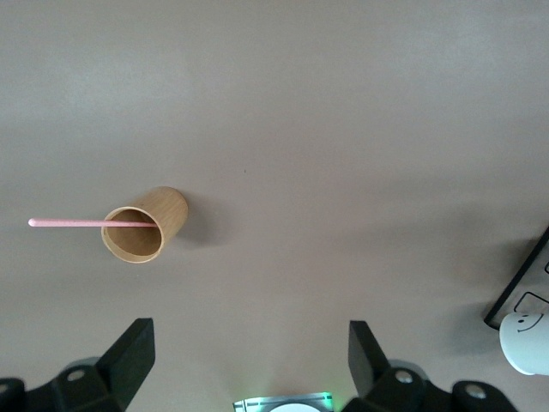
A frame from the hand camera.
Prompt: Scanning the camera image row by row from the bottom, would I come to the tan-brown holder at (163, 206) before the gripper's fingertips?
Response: no

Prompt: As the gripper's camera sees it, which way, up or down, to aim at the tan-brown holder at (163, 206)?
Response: up

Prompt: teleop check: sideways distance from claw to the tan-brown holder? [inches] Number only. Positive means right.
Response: -5.8

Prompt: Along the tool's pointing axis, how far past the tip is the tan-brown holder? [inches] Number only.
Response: 12.4

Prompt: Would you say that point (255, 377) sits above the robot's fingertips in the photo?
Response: no

